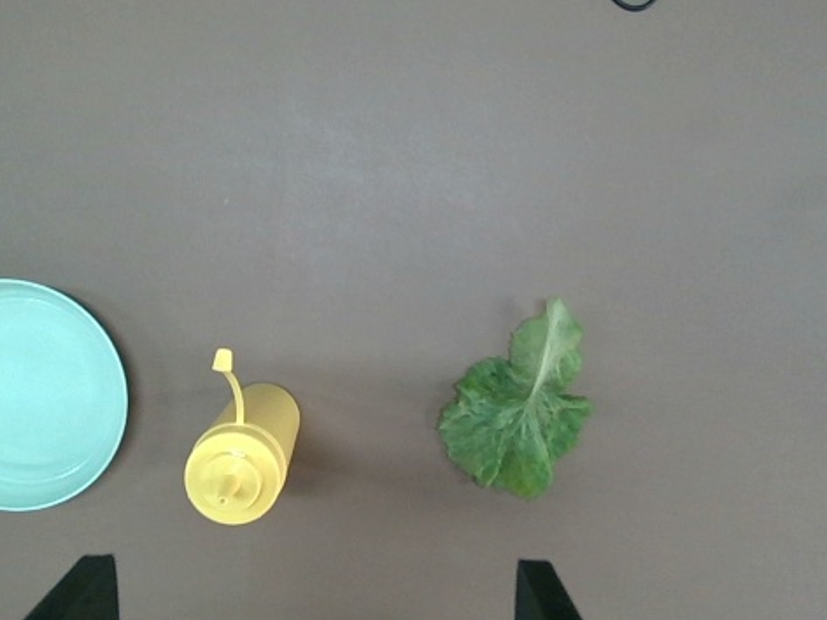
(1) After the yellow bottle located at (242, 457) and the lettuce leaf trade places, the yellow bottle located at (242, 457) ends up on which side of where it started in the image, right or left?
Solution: right
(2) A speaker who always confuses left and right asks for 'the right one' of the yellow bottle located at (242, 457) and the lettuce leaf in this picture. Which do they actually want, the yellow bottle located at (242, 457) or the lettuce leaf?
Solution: the yellow bottle
